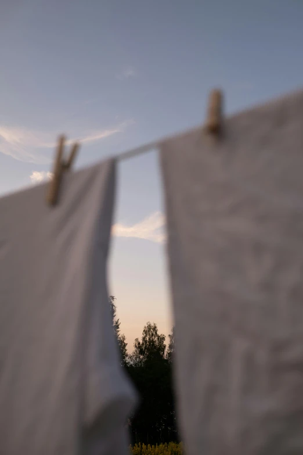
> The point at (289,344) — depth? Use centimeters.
36.4 centimeters.
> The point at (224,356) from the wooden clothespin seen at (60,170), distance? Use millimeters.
266 millimeters.
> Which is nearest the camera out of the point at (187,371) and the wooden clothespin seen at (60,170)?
The point at (187,371).
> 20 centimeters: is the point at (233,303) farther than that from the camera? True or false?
True.
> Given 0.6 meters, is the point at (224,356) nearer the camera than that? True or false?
True.
